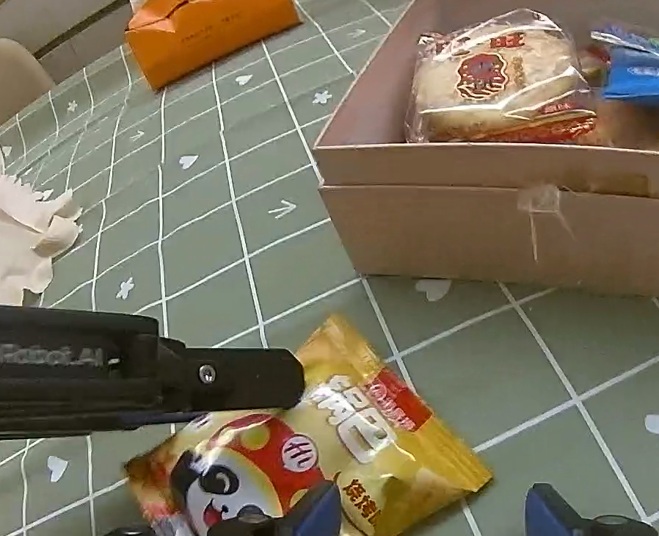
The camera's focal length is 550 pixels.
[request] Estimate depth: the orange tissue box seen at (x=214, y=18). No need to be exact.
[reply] The camera is 46 cm from the orange tissue box seen at (x=214, y=18).
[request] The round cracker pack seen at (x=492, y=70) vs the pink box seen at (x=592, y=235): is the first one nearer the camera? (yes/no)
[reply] no
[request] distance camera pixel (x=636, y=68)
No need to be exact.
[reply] Roughly 20 cm.
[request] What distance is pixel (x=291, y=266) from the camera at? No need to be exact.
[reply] Its depth is about 26 cm.
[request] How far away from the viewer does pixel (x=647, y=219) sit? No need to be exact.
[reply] Depth: 16 cm.
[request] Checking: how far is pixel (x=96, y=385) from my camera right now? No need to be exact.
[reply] Close to 10 cm.
